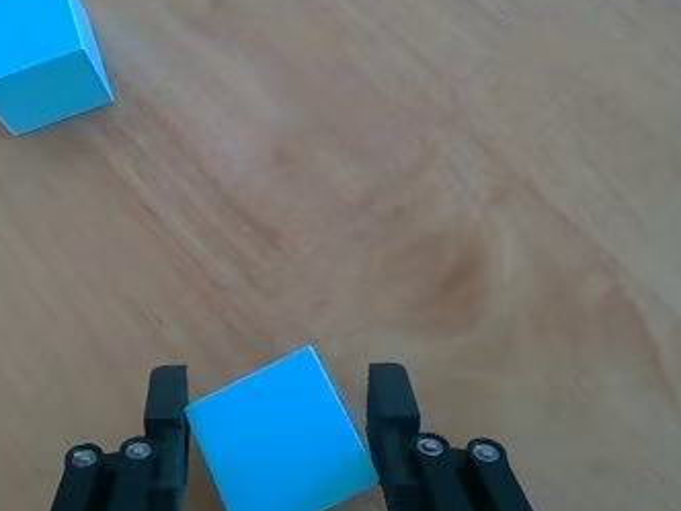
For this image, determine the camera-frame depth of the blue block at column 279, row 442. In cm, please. It's about 16.6 cm away.
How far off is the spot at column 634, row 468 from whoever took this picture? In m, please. About 0.195 m from the camera.
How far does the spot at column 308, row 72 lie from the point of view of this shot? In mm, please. Approximately 221 mm.
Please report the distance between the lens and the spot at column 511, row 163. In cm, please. 21.5 cm or so.
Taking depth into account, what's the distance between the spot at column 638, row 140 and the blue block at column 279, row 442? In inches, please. I get 4.8 in.
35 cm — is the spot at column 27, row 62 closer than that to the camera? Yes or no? Yes.
